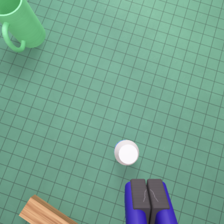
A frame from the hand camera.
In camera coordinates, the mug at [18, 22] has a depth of 35.9 centimetres.
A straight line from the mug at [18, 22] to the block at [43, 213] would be 38.0 centimetres long.
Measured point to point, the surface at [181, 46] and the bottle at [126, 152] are 31.1 centimetres apart.
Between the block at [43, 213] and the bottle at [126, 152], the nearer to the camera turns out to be the bottle.
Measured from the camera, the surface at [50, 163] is 40.5 centimetres away.
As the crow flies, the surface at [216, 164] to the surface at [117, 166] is 22.1 centimetres.
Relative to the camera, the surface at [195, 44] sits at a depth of 44.4 centimetres.
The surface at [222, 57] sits 43.8 centimetres from the camera.
